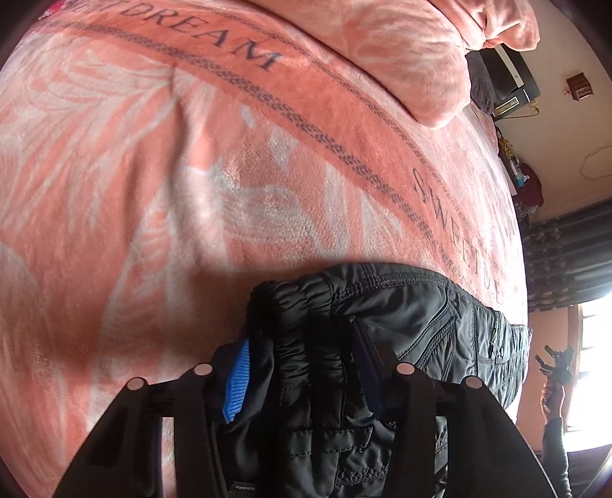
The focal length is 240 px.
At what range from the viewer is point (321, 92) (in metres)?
0.179

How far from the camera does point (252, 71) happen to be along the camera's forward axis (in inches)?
5.78

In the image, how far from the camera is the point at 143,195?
0.309 feet

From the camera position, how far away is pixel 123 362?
0.072m

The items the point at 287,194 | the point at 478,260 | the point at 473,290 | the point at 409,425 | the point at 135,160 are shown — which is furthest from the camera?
the point at 478,260

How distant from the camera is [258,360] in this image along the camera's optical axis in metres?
0.098

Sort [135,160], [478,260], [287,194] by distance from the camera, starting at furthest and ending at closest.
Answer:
[478,260]
[287,194]
[135,160]

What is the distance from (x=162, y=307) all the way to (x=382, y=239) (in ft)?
0.480

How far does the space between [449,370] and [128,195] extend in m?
0.256

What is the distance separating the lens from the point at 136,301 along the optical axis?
83mm

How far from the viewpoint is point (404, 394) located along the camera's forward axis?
60mm

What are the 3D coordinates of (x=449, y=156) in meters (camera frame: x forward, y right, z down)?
(0.329, 0.241, -0.159)

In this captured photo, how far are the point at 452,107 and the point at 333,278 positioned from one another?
1.028 feet

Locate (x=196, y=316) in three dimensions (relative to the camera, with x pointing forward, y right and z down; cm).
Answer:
(9.6, -4.9, 3.0)

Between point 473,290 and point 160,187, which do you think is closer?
point 160,187

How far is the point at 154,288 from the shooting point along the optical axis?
8.9cm

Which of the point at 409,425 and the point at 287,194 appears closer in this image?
the point at 409,425

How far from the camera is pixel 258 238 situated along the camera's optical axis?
0.395 ft

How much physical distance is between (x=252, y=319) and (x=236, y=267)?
2.6 cm

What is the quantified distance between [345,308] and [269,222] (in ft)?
0.200

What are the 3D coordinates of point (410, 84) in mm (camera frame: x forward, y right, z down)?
(231, 134, -213)

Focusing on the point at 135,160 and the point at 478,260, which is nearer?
the point at 135,160

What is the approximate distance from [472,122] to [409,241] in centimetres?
88.1
